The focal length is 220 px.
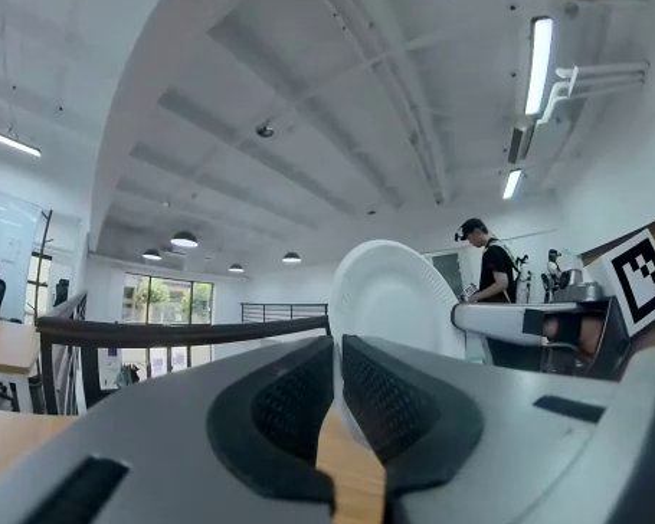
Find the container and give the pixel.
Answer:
(392,295)

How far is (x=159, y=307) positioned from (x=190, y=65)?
714.5cm

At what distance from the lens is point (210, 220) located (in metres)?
5.702

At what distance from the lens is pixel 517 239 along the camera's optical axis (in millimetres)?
4292

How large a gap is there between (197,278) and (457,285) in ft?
28.042

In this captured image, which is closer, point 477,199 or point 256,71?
point 256,71

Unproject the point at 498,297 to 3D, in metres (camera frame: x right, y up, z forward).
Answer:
(1.418, -0.340, 1.541)

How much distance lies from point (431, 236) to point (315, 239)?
144.87 inches

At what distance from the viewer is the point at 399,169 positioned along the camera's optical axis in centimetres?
423.0

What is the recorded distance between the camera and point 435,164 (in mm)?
3496

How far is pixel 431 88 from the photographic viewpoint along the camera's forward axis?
2.055 m

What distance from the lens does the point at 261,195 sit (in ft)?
17.282

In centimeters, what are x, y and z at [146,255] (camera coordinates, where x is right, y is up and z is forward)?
(-498.6, 2.3, 511.1)

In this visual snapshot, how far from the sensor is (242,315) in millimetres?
8264

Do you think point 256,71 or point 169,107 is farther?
point 169,107

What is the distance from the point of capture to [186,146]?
3.239 meters

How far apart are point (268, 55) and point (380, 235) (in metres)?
5.325

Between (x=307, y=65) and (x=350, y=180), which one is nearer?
(x=307, y=65)
